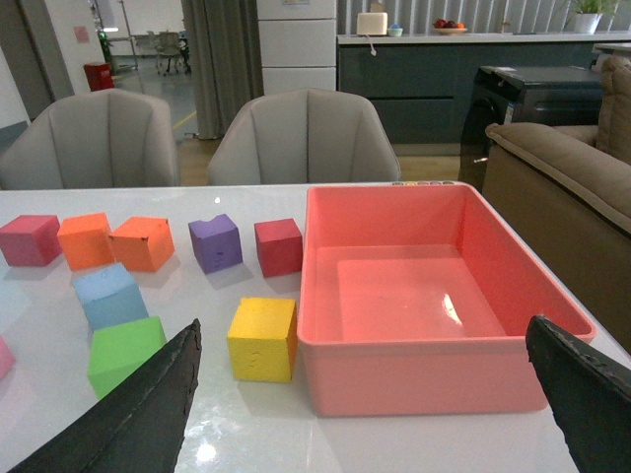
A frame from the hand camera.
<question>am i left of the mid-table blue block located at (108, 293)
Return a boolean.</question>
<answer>false</answer>
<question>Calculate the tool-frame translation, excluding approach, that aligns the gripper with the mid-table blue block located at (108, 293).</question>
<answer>Move 24.1 cm left and 19.9 cm down.</answer>
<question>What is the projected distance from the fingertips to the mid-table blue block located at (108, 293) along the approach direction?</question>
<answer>27.2 cm or so.</answer>
